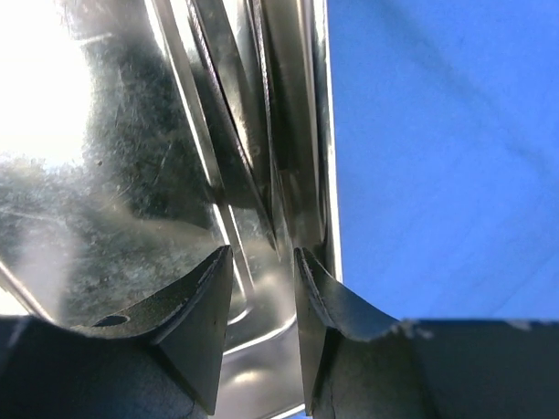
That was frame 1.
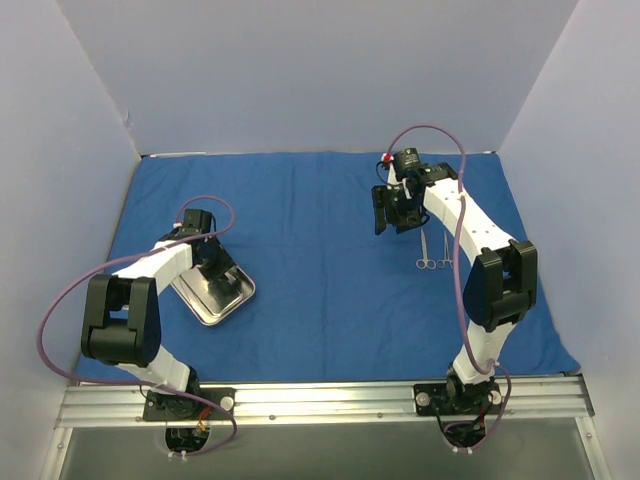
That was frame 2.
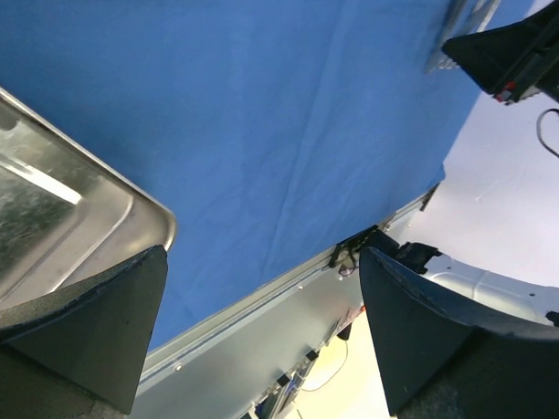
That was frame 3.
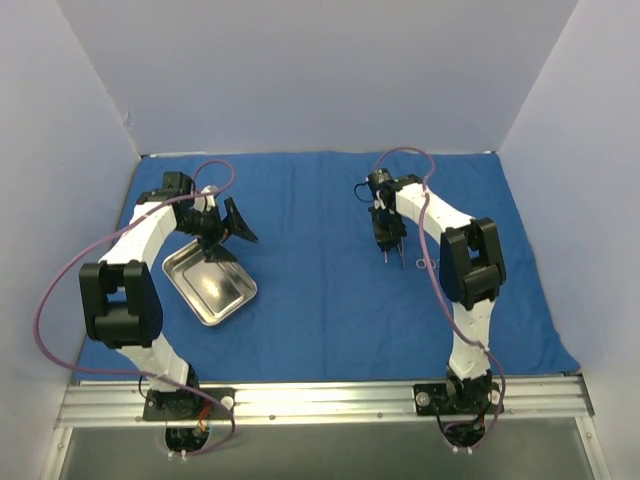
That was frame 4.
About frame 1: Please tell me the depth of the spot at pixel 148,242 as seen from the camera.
Roughly 150 millimeters from the viewpoint.

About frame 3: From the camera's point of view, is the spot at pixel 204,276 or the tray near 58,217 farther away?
The spot at pixel 204,276 is the farther one.

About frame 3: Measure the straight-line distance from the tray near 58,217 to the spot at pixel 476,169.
839 millimeters or so.

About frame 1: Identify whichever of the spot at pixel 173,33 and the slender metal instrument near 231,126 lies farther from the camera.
Probably the slender metal instrument near 231,126.

